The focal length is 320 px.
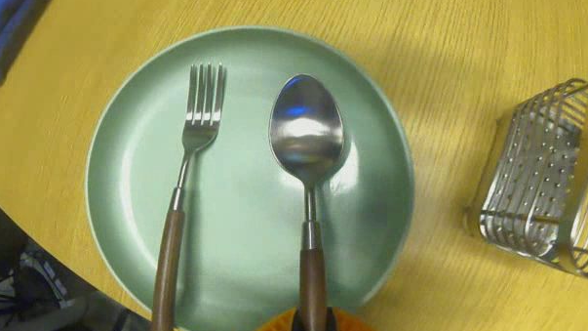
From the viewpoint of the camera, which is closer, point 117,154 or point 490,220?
point 490,220

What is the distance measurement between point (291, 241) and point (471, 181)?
0.396 feet

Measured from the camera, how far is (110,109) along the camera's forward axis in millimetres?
189

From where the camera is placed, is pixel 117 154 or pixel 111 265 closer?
pixel 111 265

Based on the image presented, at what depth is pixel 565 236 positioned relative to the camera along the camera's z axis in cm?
7.8

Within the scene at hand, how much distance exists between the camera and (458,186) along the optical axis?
17.9 cm

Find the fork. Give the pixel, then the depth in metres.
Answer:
(169, 259), 0.171 metres

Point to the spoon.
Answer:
[307, 145]

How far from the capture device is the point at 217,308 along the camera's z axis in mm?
185

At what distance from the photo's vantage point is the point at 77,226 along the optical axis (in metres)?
0.222

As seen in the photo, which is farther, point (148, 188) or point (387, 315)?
point (148, 188)

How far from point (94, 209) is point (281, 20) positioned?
0.660ft

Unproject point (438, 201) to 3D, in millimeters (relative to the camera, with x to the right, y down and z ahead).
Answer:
(88, 25, 181)

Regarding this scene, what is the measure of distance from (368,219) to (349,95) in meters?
0.083

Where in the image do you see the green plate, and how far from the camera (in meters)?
(128, 163), 0.205 meters

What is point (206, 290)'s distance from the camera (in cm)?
19.2

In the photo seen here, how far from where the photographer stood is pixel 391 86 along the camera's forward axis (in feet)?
0.634

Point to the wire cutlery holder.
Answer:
(577, 174)

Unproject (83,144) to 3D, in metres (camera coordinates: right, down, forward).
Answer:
(-0.178, -0.024, 0.228)

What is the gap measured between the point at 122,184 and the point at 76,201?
0.225 feet

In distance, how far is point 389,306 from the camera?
0.591 ft
